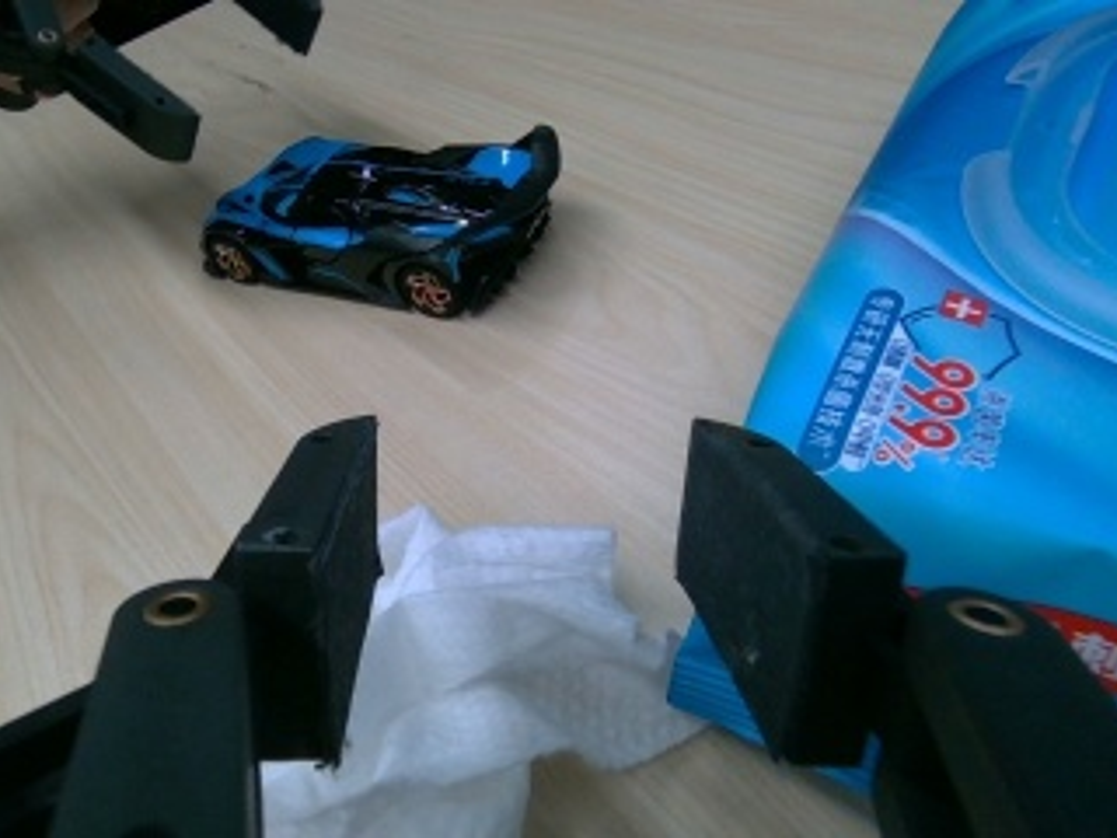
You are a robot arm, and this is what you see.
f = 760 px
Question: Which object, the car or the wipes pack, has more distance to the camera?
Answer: car

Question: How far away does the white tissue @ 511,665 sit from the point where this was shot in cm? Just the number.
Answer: 15.0

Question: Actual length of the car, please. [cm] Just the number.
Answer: 12.9

